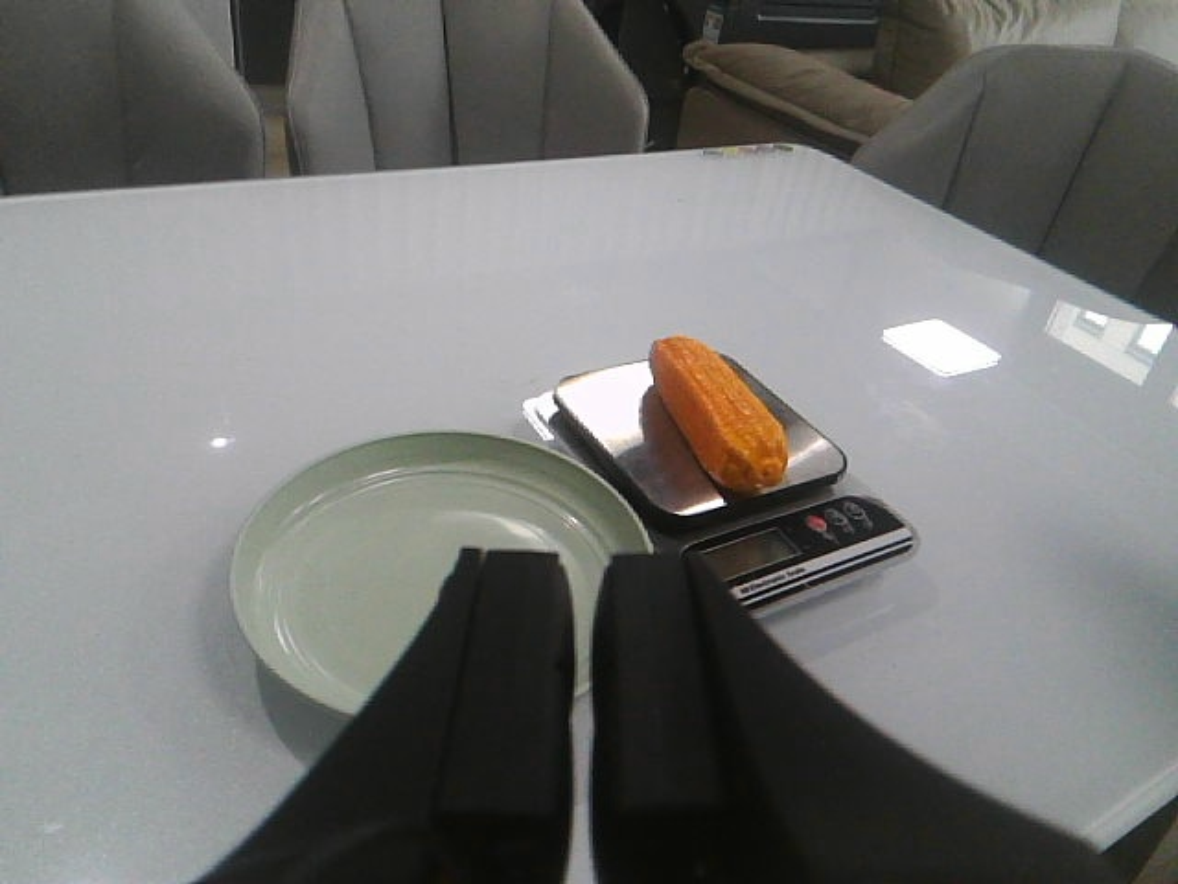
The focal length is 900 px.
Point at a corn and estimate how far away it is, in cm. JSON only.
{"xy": [733, 433], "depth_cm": 47.1}
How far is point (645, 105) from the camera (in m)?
1.234
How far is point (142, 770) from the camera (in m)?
0.353
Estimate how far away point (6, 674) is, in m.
0.380
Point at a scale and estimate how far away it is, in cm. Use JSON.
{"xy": [786, 542], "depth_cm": 47.9}
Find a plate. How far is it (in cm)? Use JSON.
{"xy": [345, 557], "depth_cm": 44.7}
